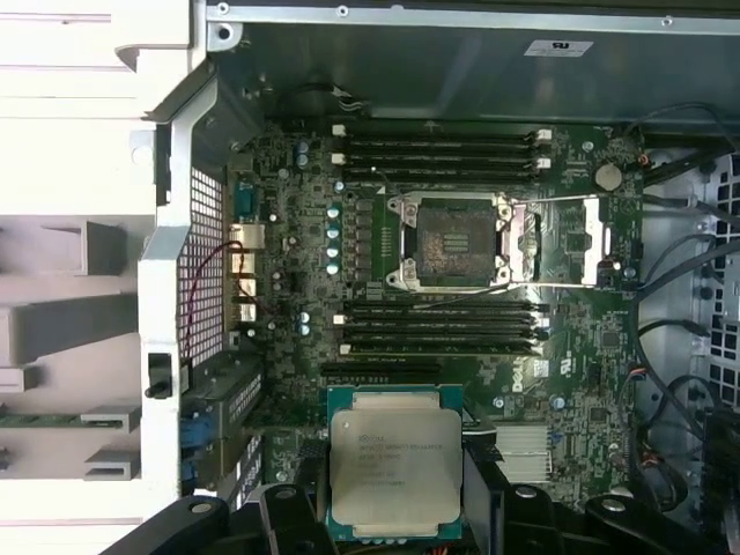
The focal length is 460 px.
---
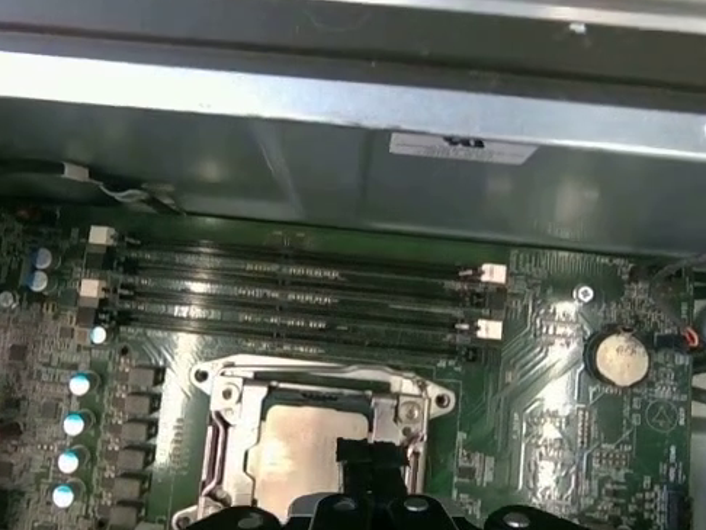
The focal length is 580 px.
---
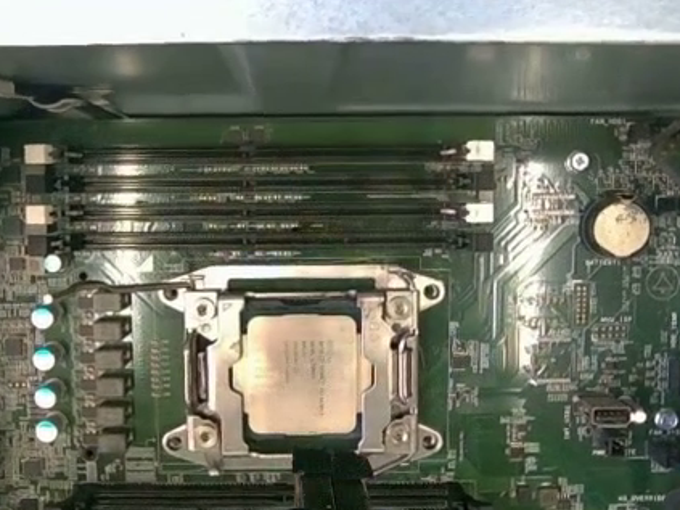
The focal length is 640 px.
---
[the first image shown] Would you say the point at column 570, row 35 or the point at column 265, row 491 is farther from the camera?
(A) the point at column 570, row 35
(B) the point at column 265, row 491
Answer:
(A) the point at column 570, row 35
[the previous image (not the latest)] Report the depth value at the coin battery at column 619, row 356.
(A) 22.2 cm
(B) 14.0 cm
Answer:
(A) 22.2 cm
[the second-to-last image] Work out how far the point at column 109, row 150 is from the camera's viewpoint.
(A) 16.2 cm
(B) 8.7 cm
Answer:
(A) 16.2 cm
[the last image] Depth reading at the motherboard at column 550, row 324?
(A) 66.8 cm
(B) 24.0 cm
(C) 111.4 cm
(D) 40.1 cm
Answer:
(B) 24.0 cm
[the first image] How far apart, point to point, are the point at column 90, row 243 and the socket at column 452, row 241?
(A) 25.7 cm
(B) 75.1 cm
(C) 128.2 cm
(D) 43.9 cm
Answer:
(A) 25.7 cm
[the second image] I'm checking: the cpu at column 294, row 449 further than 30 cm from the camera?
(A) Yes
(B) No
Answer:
(B) No
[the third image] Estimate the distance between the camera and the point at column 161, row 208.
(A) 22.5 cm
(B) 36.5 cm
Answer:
(A) 22.5 cm
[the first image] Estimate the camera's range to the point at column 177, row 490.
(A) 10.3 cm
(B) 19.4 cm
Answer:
(B) 19.4 cm
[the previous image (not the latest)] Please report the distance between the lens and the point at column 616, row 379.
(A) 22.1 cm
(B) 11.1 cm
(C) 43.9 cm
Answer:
(A) 22.1 cm
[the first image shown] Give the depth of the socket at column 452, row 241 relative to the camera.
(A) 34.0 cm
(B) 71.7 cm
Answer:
(A) 34.0 cm
